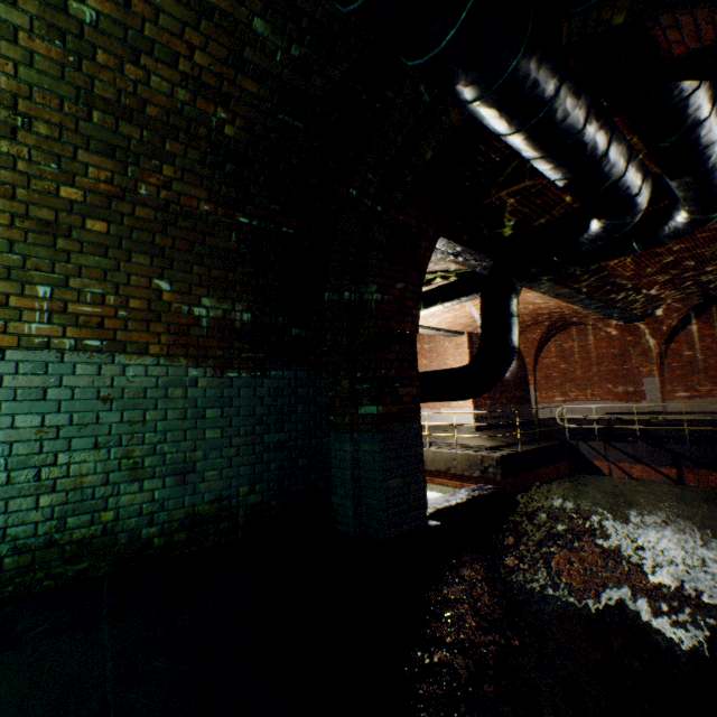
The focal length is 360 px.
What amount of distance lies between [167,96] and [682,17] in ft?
10.7

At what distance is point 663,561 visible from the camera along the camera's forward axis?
454 inches

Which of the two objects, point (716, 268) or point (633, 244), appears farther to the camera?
point (716, 268)

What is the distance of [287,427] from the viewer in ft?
12.2

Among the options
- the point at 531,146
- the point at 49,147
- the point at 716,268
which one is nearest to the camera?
the point at 49,147

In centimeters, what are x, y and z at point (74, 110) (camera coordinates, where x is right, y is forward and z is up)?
(-197, 249, 172)

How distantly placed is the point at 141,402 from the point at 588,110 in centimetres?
424

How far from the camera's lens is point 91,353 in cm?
275

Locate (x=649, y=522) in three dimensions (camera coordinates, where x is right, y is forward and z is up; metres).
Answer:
(9.61, 11.85, -5.43)

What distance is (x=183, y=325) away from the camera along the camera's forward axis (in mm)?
3178

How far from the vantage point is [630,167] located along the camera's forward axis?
3488 mm

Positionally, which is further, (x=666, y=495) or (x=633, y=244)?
(x=666, y=495)

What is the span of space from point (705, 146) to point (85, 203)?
5638 millimetres

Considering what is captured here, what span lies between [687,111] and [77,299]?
5.26 metres

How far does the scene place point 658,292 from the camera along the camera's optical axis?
35.4 ft

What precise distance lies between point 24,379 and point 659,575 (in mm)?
16592

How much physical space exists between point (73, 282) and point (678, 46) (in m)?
4.29

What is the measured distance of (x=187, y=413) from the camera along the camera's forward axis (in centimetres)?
314

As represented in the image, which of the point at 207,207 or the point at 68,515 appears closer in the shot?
the point at 68,515

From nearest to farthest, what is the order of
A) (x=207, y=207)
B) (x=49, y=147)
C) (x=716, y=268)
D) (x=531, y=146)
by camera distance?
(x=49, y=147) → (x=531, y=146) → (x=207, y=207) → (x=716, y=268)

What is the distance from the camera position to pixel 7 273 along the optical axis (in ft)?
8.14

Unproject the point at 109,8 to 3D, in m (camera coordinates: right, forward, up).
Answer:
(-1.59, 2.28, 2.23)

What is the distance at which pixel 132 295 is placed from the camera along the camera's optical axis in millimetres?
2943
